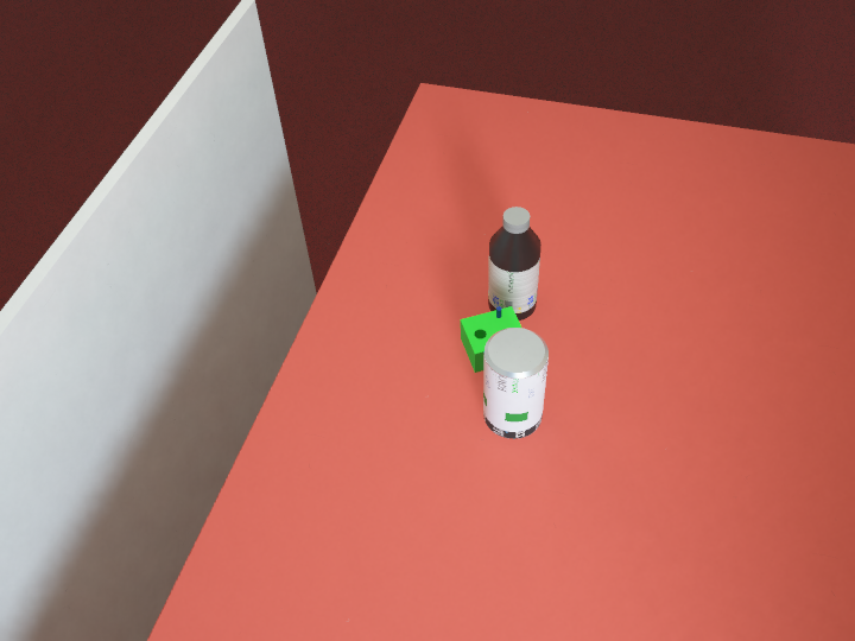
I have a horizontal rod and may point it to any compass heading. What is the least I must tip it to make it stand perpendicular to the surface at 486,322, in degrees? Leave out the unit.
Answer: 90
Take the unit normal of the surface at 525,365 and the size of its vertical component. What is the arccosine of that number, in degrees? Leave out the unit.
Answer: 1
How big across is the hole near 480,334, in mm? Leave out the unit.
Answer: 14
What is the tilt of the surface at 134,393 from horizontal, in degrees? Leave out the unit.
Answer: 90
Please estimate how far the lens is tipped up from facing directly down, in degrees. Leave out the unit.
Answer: 40
